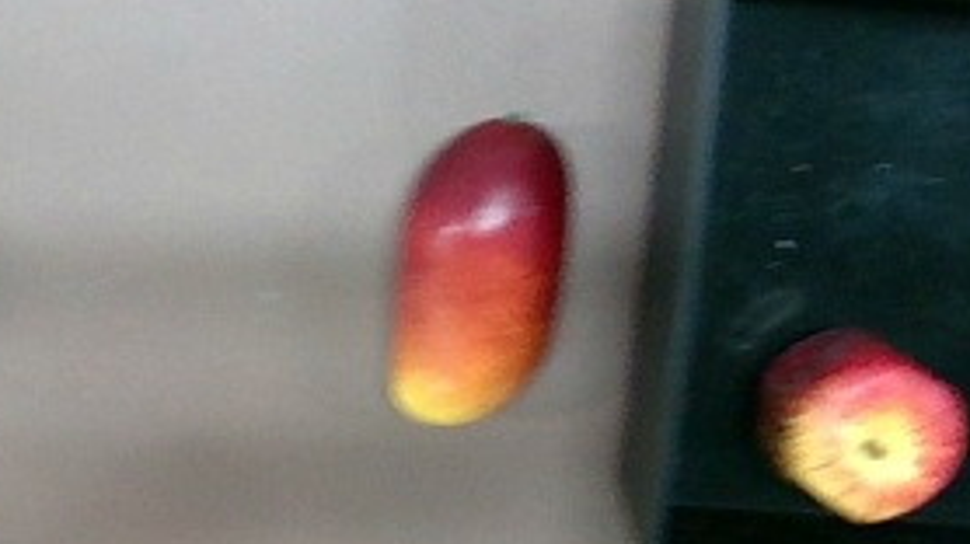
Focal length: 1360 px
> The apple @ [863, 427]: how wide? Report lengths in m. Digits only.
0.076
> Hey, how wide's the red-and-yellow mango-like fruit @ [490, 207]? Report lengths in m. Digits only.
0.061
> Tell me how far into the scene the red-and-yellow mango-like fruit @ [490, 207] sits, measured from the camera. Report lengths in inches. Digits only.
19.3
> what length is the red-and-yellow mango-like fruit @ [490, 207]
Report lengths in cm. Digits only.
11.7
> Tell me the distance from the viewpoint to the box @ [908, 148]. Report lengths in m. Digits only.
0.546
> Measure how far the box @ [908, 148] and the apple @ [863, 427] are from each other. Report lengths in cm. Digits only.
12.4
